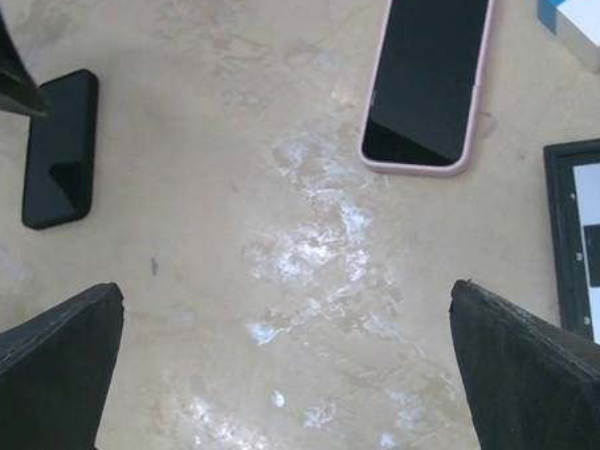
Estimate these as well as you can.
Give me the depth of point (301, 163). (in mm) No need to be exact. 430
Report the depth value at point (115, 432). (in mm) No need to be exact. 429
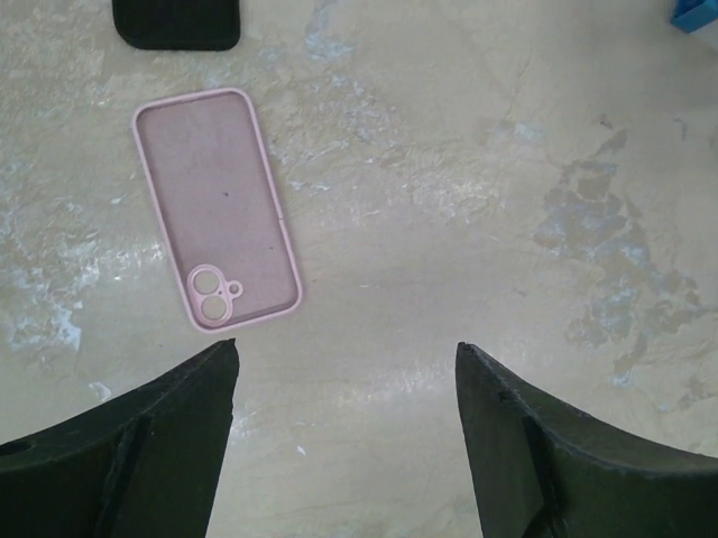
Give me the depth of point (112, 509). (in mm) No need to be exact. 77
Report the depth value at point (266, 313). (in mm) No need to be exact. 331
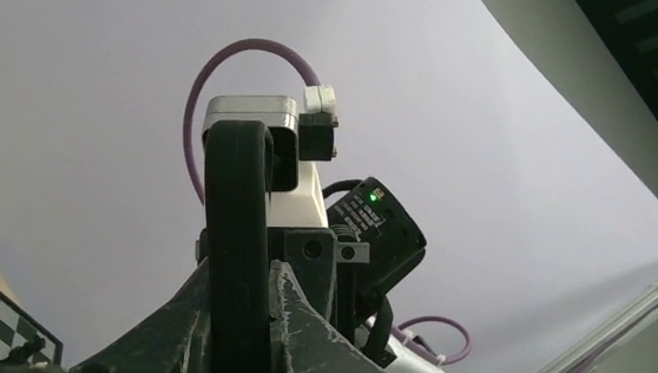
Give me the depth of point (460, 8). (in mm) No need to be exact. 865
Report the depth value at point (636, 41). (in mm) No need to be exact. 2358
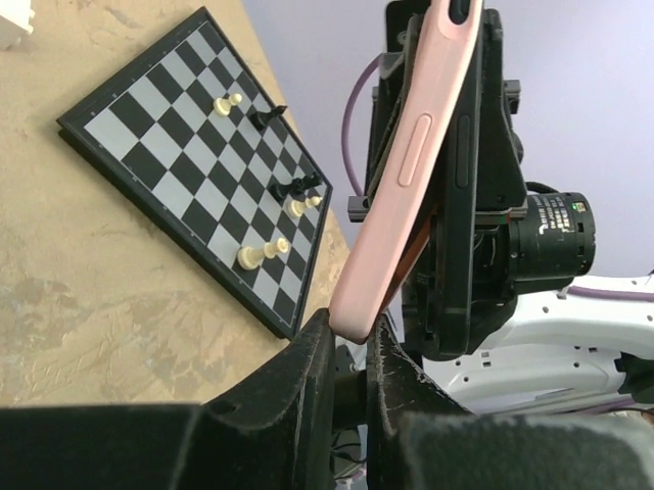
Give me the depth of point (430, 124). (in mm) No need to be exact. 104
Report the depth value at point (646, 238). (in mm) No need to be exact. 612
